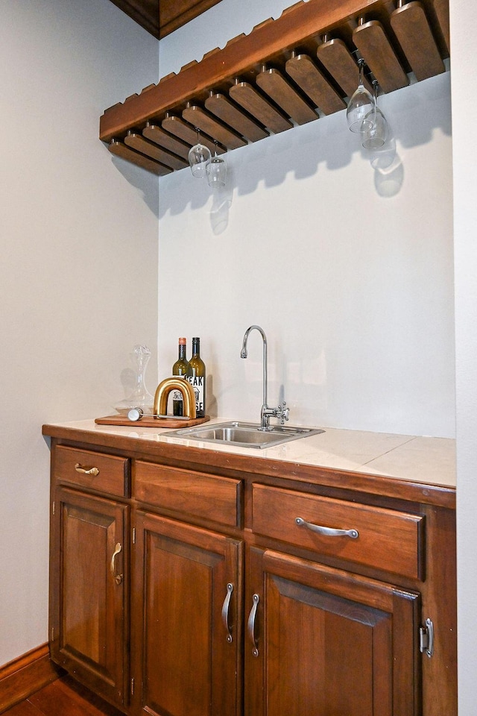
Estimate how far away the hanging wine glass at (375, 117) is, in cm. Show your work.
Endpoints: (372, 80), (379, 149)
Actual span ≈ 21.7 cm
Span in pixels = √((379 - 372)² + (149 - 80)²) = 69 px
Focal length ≈ 450 px
Depth = focal length · actual span / span in pixels = 450 · 21.7 / 69 = 141.5 cm
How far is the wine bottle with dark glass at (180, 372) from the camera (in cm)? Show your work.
Endpoints: (182, 337), (175, 415)
Actual span ≈ 33.0 cm
Span in pixels = √((182 - 175)² + (415 - 337)²) = 78 px
Depth = focal length · actual span / span in pixels = 450 · 33.0 / 78 = 190.4 cm
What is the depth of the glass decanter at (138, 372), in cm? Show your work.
Endpoints: (143, 345), (143, 413)
Actual span ≈ 30.9 cm
Span in pixels = 413 - 345 = 68 px
Depth = focal length · actual span / span in pixels = 450 · 30.9 / 68 = 204.5 cm
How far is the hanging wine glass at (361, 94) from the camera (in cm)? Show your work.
Endpoints: (364, 65), (349, 130)
Actual span ≈ 19.7 cm
Span in pixels = √((364 - 349)² + (130 - 65)²) = 67 px
Depth = focal length · actual span / span in pixels = 450 · 19.7 / 67 = 132.3 cm
